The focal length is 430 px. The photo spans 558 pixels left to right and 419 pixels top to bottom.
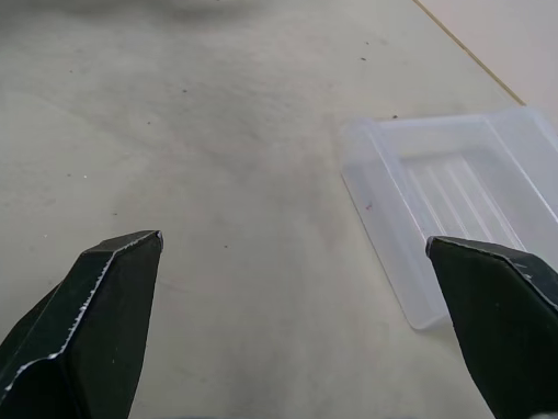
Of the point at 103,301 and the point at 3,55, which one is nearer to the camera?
the point at 103,301

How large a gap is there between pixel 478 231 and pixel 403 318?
7.3cm

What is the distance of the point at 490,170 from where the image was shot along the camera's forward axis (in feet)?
0.834

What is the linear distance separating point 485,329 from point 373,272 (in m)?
0.112

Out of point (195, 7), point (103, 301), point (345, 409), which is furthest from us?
point (195, 7)

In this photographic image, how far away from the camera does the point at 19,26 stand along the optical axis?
223mm

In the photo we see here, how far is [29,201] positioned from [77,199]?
18 millimetres

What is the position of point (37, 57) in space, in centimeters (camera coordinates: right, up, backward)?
(-12.4, 7.8, -21.5)

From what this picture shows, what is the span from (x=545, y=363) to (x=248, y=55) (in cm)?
23.0

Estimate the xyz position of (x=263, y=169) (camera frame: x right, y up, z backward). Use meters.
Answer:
(-0.008, 0.020, -0.213)

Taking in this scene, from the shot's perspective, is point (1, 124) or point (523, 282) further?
point (1, 124)

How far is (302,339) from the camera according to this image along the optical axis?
0.167 metres

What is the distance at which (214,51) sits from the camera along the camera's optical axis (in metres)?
0.252

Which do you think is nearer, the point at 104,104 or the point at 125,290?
the point at 125,290

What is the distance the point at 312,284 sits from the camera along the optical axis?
183 mm

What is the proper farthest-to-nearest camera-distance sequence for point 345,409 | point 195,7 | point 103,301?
point 195,7, point 345,409, point 103,301

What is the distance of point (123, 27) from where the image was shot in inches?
9.57

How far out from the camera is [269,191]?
0.676 ft

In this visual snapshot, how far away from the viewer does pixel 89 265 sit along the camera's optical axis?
71 millimetres

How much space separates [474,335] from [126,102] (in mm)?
188

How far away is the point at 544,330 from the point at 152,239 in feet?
0.248

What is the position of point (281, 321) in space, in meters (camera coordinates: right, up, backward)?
(0.001, -0.044, -0.169)

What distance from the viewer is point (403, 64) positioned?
0.297 m
